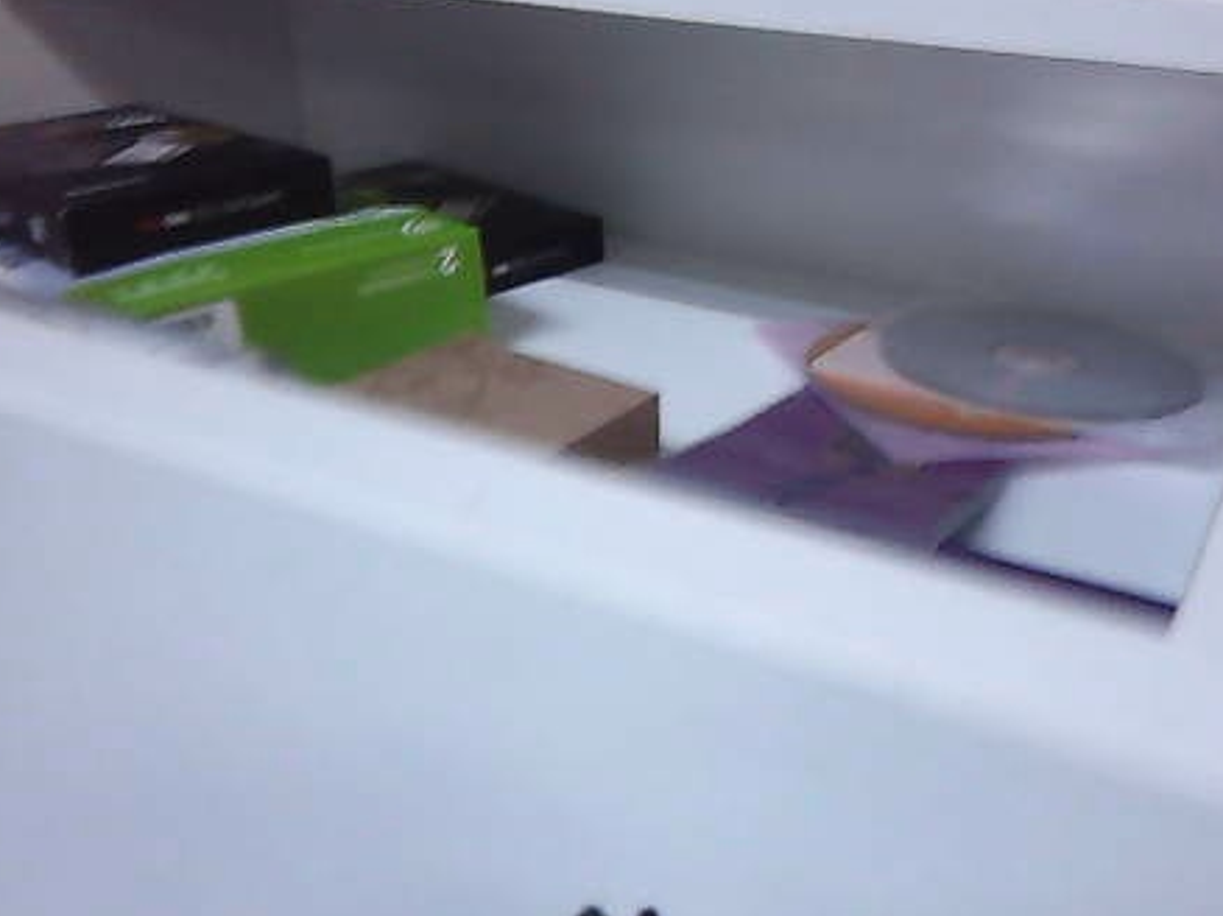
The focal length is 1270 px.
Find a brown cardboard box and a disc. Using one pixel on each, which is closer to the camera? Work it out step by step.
Brown cardboard box: pixel (476, 381), depth ≈ 39.0 cm
Disc: pixel (1034, 364), depth ≈ 46.8 cm
Compare the depths: 39.0 < 46.8
Closer: brown cardboard box
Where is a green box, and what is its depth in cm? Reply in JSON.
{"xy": [339, 297], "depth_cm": 42.5}
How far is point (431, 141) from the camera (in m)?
0.606
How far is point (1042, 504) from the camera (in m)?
0.379
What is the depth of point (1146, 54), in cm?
31.2
